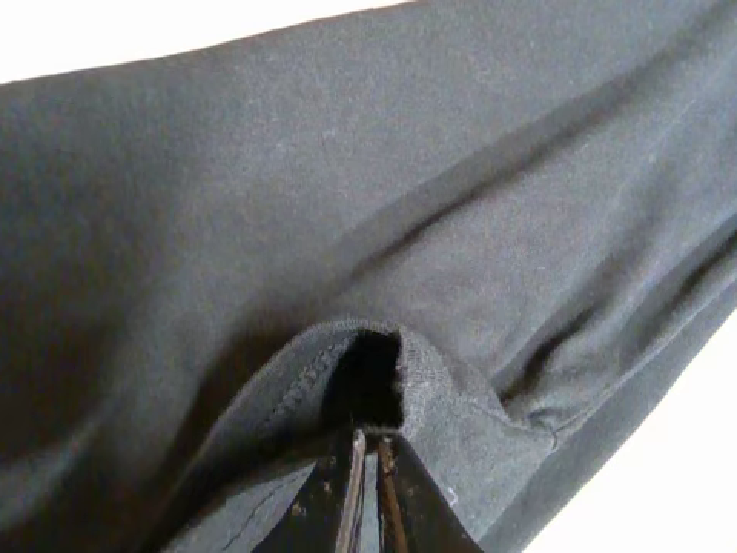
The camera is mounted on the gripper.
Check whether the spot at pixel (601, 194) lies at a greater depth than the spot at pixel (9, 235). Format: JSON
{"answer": true}
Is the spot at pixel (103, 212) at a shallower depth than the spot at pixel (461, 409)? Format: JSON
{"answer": true}
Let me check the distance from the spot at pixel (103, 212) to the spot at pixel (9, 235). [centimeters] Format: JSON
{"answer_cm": 1.8}
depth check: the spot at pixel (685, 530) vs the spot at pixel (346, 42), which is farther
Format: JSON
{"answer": "spot at pixel (685, 530)"}
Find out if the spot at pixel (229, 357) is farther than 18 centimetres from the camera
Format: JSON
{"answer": false}
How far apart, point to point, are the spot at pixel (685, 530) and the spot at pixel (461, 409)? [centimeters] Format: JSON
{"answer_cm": 21.2}
